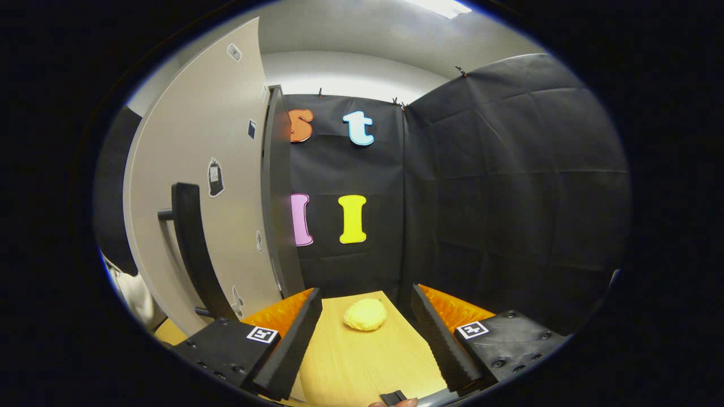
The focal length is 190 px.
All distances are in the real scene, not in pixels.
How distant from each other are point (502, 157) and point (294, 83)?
1156 mm

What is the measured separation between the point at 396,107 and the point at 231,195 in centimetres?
111.8

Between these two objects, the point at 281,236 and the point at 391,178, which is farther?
the point at 391,178

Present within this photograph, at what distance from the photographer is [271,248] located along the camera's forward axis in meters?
0.342

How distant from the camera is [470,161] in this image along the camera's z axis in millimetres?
573

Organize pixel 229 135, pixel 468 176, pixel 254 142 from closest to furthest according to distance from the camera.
pixel 229 135
pixel 254 142
pixel 468 176

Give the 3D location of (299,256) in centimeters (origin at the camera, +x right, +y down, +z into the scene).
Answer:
(-31.7, 27.3, 84.1)

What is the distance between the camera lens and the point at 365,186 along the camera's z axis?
0.924m

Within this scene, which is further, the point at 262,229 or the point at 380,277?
the point at 380,277

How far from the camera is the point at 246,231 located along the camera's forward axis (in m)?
0.234

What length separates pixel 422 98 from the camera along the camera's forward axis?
2.526 ft

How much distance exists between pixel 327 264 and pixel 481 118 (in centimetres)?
101.6

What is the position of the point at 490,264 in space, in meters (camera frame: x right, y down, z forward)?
(0.436, 0.220, 0.484)

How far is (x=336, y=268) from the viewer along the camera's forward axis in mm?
902

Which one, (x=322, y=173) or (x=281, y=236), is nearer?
(x=281, y=236)

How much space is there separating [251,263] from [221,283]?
0.105 meters

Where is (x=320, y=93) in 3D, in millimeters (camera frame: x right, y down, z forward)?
(-243, -749, 835)

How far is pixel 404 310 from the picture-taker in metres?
0.934

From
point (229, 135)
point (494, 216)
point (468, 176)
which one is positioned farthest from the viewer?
point (468, 176)

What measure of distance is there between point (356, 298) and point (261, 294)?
608 mm

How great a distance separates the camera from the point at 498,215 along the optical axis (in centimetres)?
47.2

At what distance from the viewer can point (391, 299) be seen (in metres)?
1.001

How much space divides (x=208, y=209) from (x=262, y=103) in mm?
300
